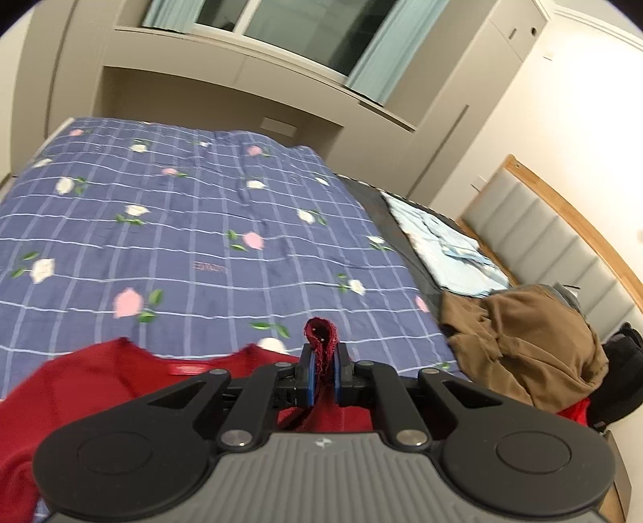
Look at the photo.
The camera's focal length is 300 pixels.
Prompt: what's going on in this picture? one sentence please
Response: a black gripper has hold of a red garment at a bed with a blue checked floral cover, with more clothes piled near the headboard and a curtained window behind.

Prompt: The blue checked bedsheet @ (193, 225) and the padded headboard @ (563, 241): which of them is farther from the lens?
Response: the padded headboard

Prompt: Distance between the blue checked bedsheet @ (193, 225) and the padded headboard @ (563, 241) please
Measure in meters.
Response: about 1.673 m

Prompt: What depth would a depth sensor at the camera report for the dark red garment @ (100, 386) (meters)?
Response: about 0.250 m

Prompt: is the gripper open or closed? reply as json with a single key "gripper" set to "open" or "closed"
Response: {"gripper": "closed"}

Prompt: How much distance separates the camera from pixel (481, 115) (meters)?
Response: about 1.772 m

